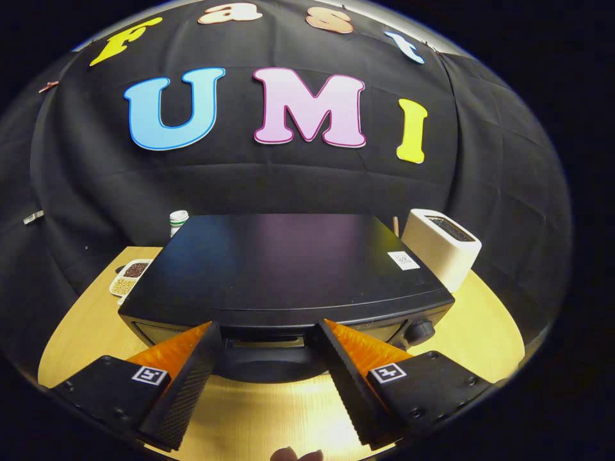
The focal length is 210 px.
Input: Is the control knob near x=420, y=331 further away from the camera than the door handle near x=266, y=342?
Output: Yep
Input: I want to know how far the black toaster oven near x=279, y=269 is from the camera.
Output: 7.7 inches
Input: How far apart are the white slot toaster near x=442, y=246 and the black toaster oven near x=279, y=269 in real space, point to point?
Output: 15.3 inches
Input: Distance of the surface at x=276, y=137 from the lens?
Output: 22.6 inches
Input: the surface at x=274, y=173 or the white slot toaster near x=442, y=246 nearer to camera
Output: The white slot toaster near x=442, y=246
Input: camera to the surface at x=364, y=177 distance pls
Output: 27.9 inches
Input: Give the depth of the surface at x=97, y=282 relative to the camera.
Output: 13.1 inches
